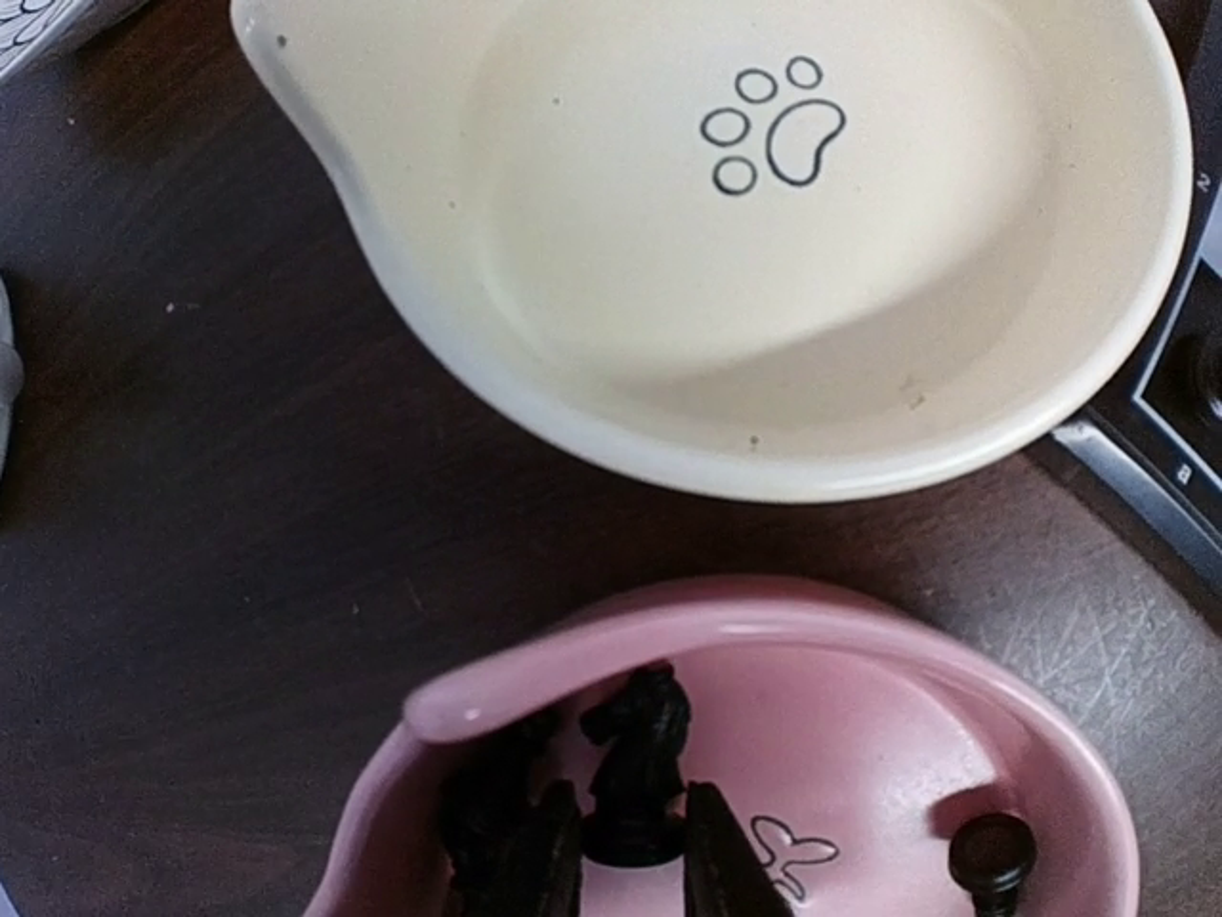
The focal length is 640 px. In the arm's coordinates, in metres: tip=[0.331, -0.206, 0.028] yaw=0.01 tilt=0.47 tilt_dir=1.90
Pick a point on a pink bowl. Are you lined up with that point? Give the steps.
Pink bowl: at (854, 734)
Going straight down, the gripper lands at: (636, 810)
Gap right in the picture ≈ 0.035 m
Gap up in the picture ≈ 0.011 m
Picture right, in the arm's axes = (cos(yaw), sin(yaw)) = (cos(0.01), sin(0.01)) = (1.000, 0.010)
Picture up, in the arm's axes = (-sin(yaw), cos(yaw)) = (-0.010, 1.000)
Move = gap right · picture right + gap up · picture up = 0.035 · (1.000, 0.010) + 0.011 · (-0.010, 1.000) = (0.035, 0.011) m
Target = tip + move = (0.331, -0.206) + (0.035, 0.011) = (0.366, -0.195) m
Length of the move = √(0.035² + 0.011²) = 0.037 m
Lined up (within 0.02 m)? 0.037 ≥ 0.02, so no
